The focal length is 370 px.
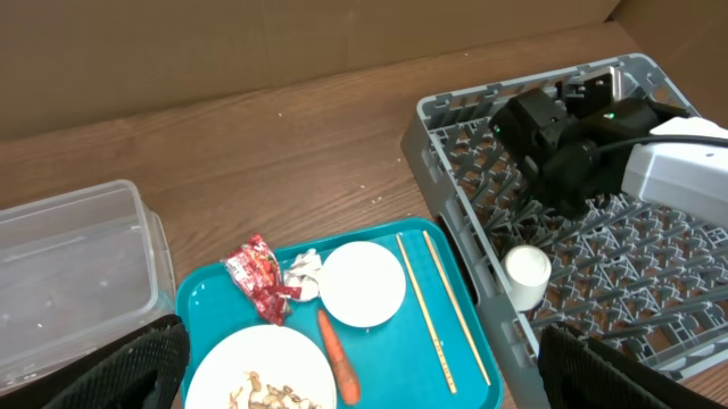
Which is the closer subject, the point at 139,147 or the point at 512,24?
the point at 139,147

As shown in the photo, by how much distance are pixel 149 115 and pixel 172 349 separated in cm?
69.3

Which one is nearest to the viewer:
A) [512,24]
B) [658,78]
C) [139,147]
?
[139,147]

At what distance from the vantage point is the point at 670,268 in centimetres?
60.1

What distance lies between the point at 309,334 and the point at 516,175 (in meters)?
0.421

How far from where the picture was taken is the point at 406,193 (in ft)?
2.092

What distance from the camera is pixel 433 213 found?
0.615 metres

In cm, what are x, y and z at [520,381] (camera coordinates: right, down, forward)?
(20.7, 23.5, 49.1)

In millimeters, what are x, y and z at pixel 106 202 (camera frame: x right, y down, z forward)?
(-353, -4, 499)

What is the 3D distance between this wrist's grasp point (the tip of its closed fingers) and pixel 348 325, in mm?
457

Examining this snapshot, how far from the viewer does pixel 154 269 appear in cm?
44.1

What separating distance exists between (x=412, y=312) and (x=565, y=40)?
0.737m

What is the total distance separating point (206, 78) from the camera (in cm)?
64.6

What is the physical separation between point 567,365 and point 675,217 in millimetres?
760

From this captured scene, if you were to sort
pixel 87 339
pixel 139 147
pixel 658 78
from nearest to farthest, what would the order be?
pixel 87 339
pixel 139 147
pixel 658 78

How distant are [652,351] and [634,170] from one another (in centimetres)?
40.0

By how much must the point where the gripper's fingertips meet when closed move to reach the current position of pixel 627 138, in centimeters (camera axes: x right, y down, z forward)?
(21.8, -9.0, 20.9)

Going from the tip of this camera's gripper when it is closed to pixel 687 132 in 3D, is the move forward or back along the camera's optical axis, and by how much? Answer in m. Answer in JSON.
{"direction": "forward", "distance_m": 0.191}

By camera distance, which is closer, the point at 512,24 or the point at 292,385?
the point at 292,385

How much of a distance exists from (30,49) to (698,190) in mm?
781

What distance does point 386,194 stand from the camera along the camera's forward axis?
0.633 metres

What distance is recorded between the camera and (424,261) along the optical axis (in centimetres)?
58.3

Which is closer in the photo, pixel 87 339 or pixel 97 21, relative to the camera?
pixel 87 339

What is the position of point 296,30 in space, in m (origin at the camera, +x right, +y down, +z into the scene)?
(-0.117, -0.295, 0.617)

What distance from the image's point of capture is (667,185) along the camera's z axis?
0.293m

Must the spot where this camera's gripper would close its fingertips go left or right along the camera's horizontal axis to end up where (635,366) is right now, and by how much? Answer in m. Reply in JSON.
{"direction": "right", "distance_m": 0.051}

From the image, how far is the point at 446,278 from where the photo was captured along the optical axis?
574mm
